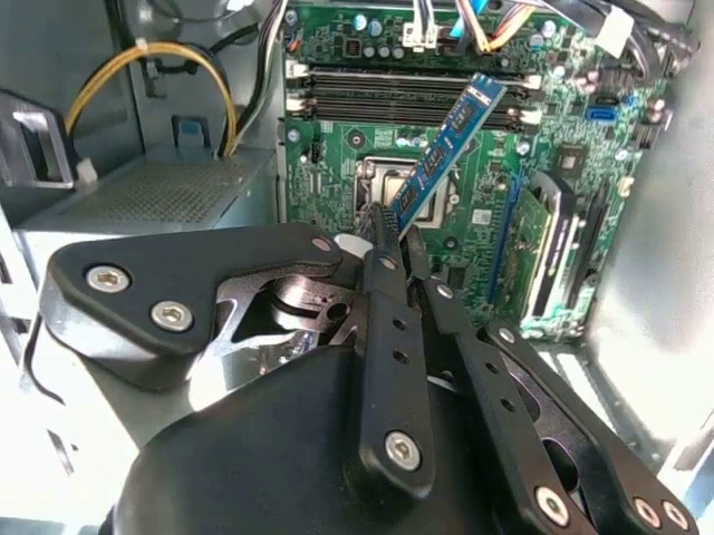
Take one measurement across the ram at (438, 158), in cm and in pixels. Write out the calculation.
True size ≈ 5.7 cm
Edges: (397, 221), (492, 79)
Size in the image = sqrt((492 - 397)^2 + (221 - 79)^2) = 171 px
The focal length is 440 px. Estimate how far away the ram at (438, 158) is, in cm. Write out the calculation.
Depth = focal length * true size / size in the image = 440 * 5.7 / 171 = 14.7 cm
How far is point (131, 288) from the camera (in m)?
0.076
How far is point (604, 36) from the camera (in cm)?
20.1
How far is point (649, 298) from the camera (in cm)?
28.9
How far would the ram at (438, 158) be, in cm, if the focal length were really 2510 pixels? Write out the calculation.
Depth = focal length * true size / size in the image = 2510 * 5.7 / 171 = 83.7 cm
